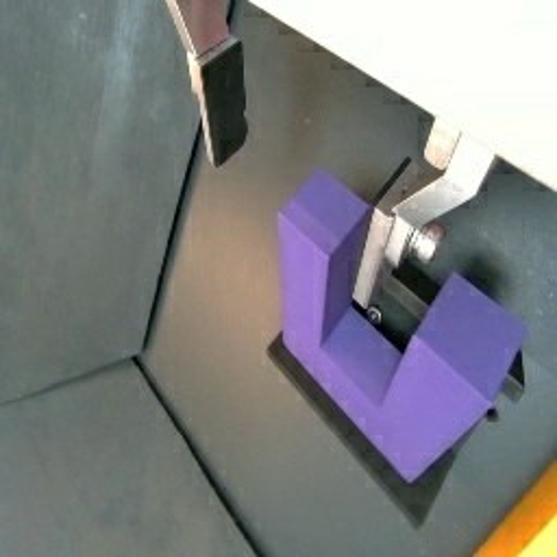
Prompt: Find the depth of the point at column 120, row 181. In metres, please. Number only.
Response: 0.309

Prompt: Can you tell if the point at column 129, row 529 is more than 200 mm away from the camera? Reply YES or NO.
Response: YES

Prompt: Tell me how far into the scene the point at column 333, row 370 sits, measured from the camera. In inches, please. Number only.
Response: 7.7

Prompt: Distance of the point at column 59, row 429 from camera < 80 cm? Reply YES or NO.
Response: YES

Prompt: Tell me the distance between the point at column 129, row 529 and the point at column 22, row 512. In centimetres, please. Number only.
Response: 11.4

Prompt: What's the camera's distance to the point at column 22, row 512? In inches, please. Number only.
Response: 13.2

